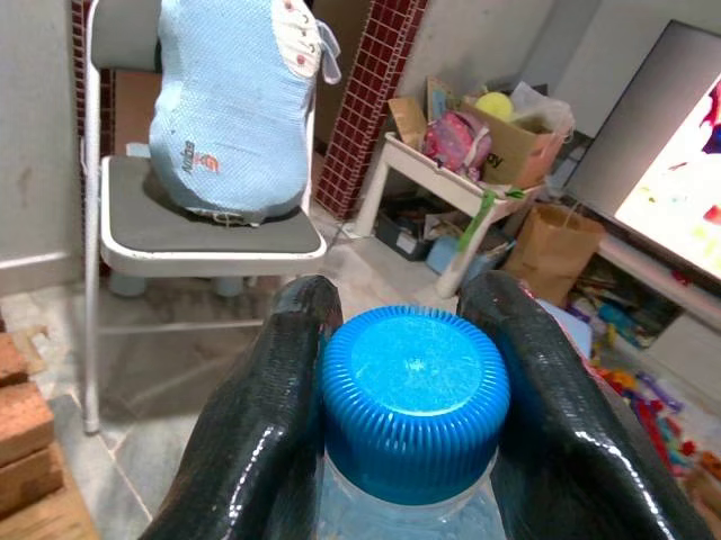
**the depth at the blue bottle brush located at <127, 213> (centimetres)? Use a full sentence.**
I can't find the blue bottle brush in this picture.

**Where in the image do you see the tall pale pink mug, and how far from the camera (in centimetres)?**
I'd need a view that shows the tall pale pink mug, and this one doesn't.

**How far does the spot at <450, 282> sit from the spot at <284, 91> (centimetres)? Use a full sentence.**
The spot at <284, 91> and the spot at <450, 282> sit about 97.8 cm from each other.

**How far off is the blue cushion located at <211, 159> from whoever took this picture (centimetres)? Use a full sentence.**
Along the camera's viewing axis, the blue cushion located at <211, 159> is 81.8 cm out.

